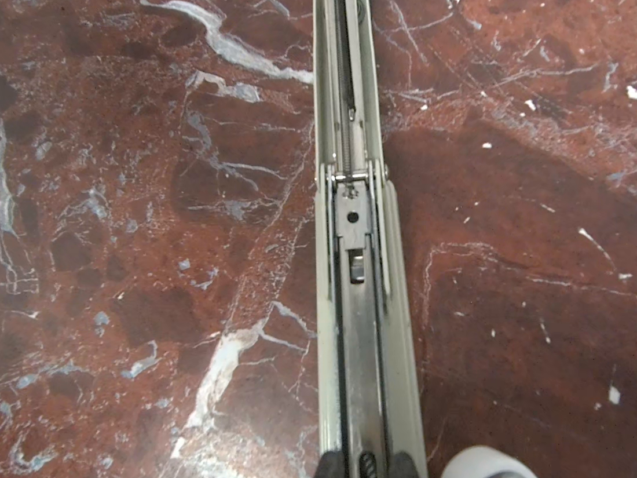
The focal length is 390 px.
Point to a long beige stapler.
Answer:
(348, 76)

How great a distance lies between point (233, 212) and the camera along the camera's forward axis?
0.170m

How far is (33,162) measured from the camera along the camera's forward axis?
0.195 m

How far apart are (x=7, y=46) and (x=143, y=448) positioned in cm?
19.8

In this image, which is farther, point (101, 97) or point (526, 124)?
point (101, 97)

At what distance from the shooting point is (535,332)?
0.440 feet

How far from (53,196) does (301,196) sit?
11.2 centimetres

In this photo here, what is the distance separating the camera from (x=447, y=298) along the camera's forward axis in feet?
0.471

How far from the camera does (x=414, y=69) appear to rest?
0.172 meters

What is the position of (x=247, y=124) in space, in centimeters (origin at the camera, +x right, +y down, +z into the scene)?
(-3.0, -4.7, 18.0)

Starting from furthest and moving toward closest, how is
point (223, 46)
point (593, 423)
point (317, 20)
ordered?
point (223, 46), point (317, 20), point (593, 423)

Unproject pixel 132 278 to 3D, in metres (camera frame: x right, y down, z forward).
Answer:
(-0.075, 0.016, 0.170)

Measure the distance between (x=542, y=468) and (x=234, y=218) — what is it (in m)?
0.143

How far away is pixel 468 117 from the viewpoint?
0.529ft

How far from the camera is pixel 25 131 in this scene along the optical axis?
0.659 ft

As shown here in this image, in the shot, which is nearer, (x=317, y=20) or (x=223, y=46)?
(x=317, y=20)

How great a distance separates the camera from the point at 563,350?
0.131 metres

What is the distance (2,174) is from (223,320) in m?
0.126
